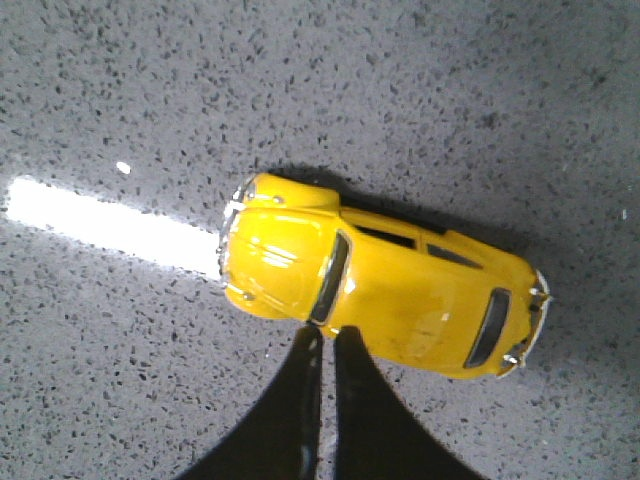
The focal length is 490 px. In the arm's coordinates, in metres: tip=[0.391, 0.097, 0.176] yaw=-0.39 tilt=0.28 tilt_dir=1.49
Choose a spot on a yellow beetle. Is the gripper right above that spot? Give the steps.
Yellow beetle: at (441, 302)
Spot straight below the gripper: (334, 322)
Offset right in the picture ≈ 0.032 m
Offset up in the picture ≈ 0.007 m
Picture right, in the arm's axes = (cos(yaw), sin(yaw)) = (cos(-0.39), sin(-0.39)) = (0.925, -0.380)
Picture up, in the arm's axes = (-sin(yaw), cos(yaw)) = (0.380, 0.925)
Move = offset right × picture right + offset up × picture up = 0.032 × (0.925, -0.380) + 0.007 × (0.380, 0.925) = (0.032, -0.006) m
Target = tip + move = (0.391, 0.097) + (0.032, -0.006) = (0.423, 0.091) m
Distance to move = √(0.032² + (-0.006)²) = 0.033 m
Lined up (within 0.02 m)? 0.033 ≥ 0.02, so no
